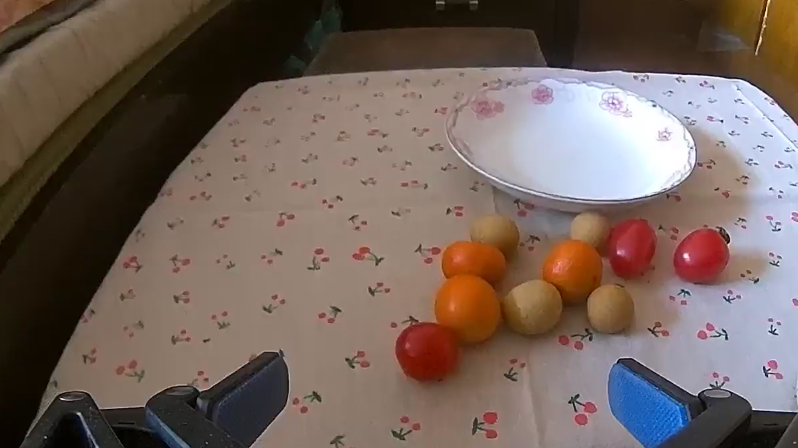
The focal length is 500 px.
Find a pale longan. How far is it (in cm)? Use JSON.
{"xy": [499, 231], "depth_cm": 28.7}
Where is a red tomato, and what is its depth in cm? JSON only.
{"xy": [425, 348], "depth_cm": 22.5}
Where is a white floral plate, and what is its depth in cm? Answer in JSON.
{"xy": [566, 144], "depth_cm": 38.4}
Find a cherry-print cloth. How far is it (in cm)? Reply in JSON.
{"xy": [299, 234], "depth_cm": 31.3}
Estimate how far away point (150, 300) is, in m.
0.266
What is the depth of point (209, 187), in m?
0.351
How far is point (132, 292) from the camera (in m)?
0.268
